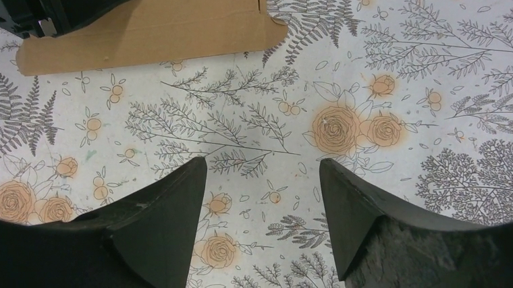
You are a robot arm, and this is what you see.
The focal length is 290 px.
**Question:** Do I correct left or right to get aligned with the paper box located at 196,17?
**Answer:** left

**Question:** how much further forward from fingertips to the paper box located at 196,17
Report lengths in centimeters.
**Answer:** 15.4

